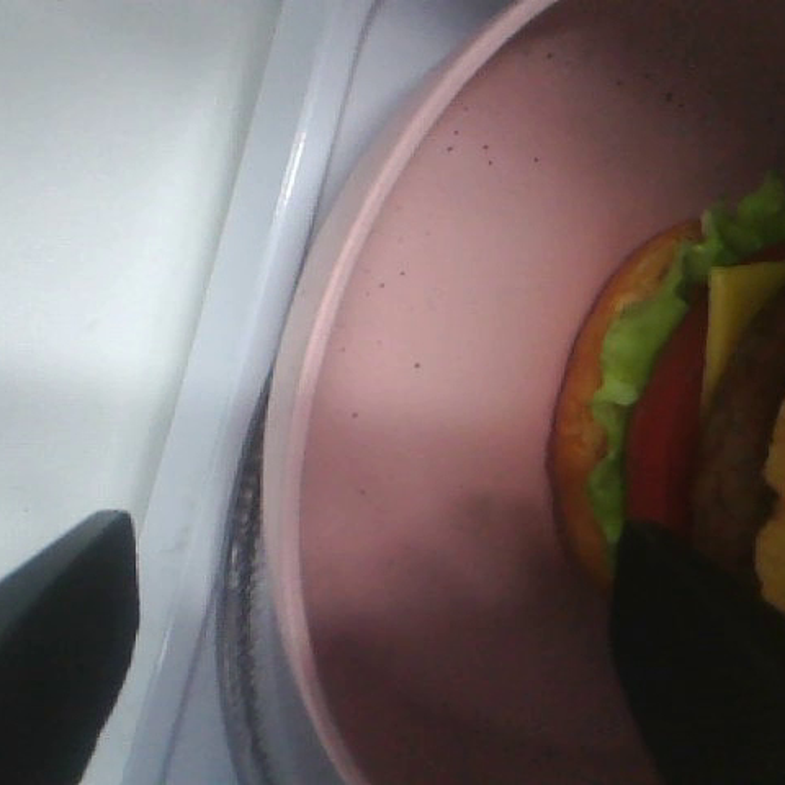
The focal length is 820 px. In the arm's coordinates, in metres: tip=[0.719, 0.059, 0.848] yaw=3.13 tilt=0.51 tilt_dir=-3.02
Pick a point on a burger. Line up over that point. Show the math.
Burger: at (712, 411)
Where the gripper would land: (260, 458)
Error right in the image ≈ 0.072 m
Error up in the image ≈ 0.012 m
Image right, in the arm's axes = (cos(yaw), sin(yaw)) = (cos(3.13), sin(3.13)) = (-1.000, 0.012)
Image up, in the arm's axes = (-sin(yaw), cos(yaw)) = (-0.012, -1.000)
Move = error right * image right + error up * image up = 0.072 * (-1.000, 0.012) + 0.012 * (-0.012, -1.000) = (-0.072, -0.011) m
Goal = tip + move = (0.719, 0.059) + (-0.072, -0.011) = (0.647, 0.048) m
Distance to move = sqrt((-0.072)^2 + (-0.011)^2) = 0.073 m
Lined up before the move (within 0.02 m)? 0.073 >= 0.02, so no
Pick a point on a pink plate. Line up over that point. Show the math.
Pink plate: at (434, 411)
Where the gripper would land: (260, 458)
Error right in the image ≈ 0.036 m
Error up in the image ≈ 0.005 m
Image right, in the arm's axes = (cos(yaw), sin(yaw)) = (cos(3.13), sin(3.13)) = (-1.000, 0.012)
Image up, in the arm's axes = (-sin(yaw), cos(yaw)) = (-0.012, -1.000)
Move = error right * image right + error up * image up = 0.036 * (-1.000, 0.012) + 0.005 * (-0.012, -1.000) = (-0.036, -0.005) m
Goal = tip + move = (0.719, 0.059) + (-0.036, -0.005) = (0.683, 0.054) m
Distance to move = sqrt((-0.036)^2 + (-0.005)^2) = 0.036 m
Lined up before the move (within 0.02 m)? 0.036 >= 0.02, so no
